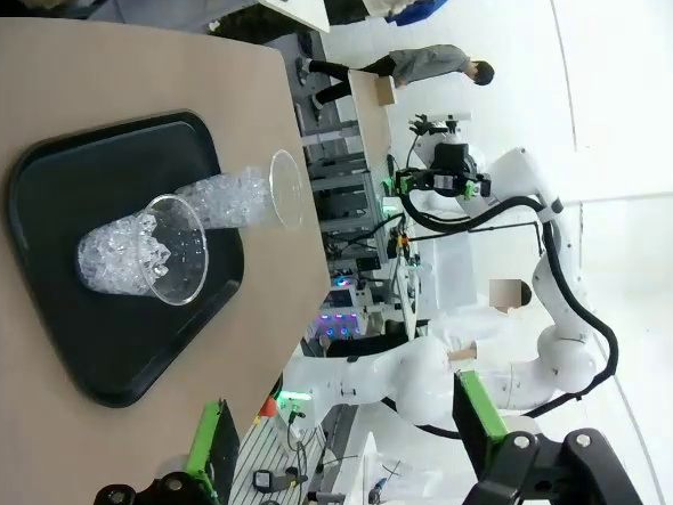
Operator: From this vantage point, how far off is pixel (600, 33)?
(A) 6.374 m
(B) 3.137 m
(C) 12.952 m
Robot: B
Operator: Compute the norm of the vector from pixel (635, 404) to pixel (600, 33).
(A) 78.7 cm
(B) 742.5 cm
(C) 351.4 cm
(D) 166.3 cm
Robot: C
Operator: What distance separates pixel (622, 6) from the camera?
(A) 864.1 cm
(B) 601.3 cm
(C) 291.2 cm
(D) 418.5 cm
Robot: C
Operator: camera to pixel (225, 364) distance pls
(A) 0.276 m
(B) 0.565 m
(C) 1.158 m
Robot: B
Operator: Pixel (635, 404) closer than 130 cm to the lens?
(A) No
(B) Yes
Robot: A
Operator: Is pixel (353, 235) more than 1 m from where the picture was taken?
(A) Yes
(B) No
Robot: A
